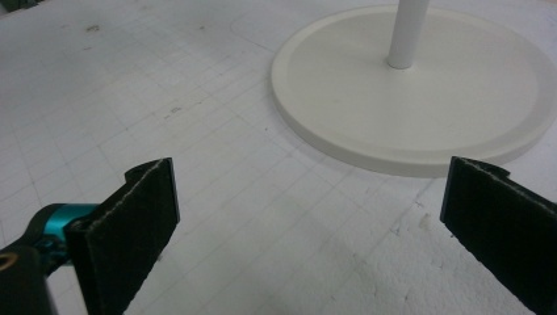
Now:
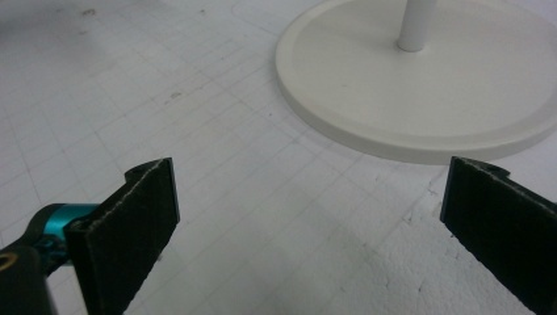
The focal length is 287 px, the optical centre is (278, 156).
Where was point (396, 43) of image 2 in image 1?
[385, 61]
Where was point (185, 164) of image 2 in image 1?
[184, 177]
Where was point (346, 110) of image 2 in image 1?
[338, 126]
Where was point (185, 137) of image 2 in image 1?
[185, 150]
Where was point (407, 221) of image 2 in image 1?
[395, 232]
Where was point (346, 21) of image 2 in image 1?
[339, 39]
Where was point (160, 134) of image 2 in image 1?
[161, 148]
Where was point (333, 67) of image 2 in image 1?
[326, 84]
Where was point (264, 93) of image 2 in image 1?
[261, 108]
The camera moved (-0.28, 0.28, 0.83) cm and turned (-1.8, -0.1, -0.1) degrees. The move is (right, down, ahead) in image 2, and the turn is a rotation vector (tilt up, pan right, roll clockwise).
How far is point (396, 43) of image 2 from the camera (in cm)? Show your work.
Match in image 1: (385, 61)
Lens distortion: small
Without the rotation = (385, 61) rotated by (1.8, 0.1, 0.1) degrees = (387, 51)
Shift in x = 387 - 396 = -9 px, too small to triangulate
Depth ~ 21.8 cm
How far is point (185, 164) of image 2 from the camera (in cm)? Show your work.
Match in image 1: (184, 177)
Lens distortion: small
Without the rotation = (184, 177) rotated by (1.8, 0.1, 0.1) degrees = (185, 168)
Shift in y = 168 - 164 = 4 px, too small to triangulate
Depth ~ 18.2 cm
